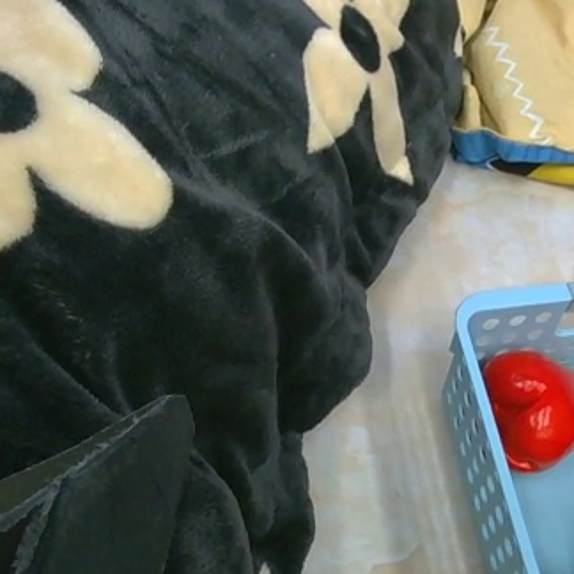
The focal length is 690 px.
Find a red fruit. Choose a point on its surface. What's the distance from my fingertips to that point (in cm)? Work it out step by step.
Where the fingertips would meet: at (392, 416), depth ≈ 14.9 cm
Red fruit: at (542, 401), depth ≈ 35.1 cm
Ahead = object depth − fingertip depth = 35.1 − 14.9 = 20.2 cm
Right of the fingertips ≈ 7.8 cm
Down from the fingertips ≈ 1.8 cm
Straight-line distance = √(ahead² + right² + down²) = √(20.2² + 7.8² + 1.8²) = 21.7 cm
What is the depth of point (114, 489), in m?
0.11
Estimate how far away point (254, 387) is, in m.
0.27
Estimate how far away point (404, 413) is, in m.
0.40
